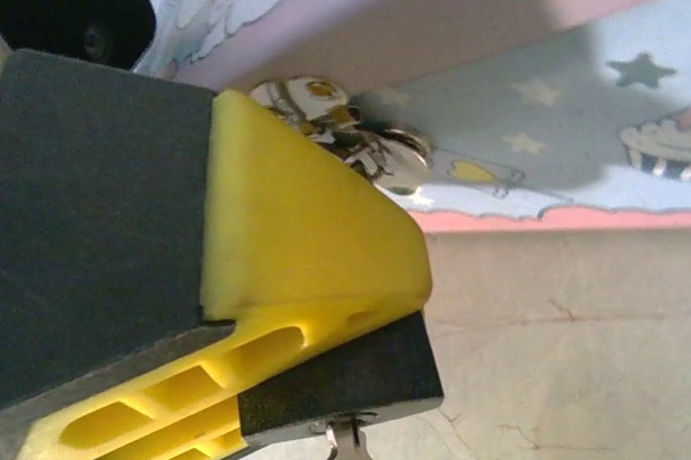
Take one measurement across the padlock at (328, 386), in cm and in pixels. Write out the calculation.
Real size ≈ 3.1 cm
Edges: (239, 411), (433, 358)
Size in the image = √((433 - 239)² + (411 - 358)²) = 201 px
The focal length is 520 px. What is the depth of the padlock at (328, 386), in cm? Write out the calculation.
Distance from the camera = focal length · real size / size in the image = 520 · 3.1 / 201 = 8.0 cm
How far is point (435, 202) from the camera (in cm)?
12.6
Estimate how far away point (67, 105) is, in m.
0.071
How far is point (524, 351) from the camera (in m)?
0.123
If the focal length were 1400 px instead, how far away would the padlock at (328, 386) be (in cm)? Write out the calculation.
Distance from the camera = focal length · real size / size in the image = 1400 · 3.1 / 201 = 21.6 cm
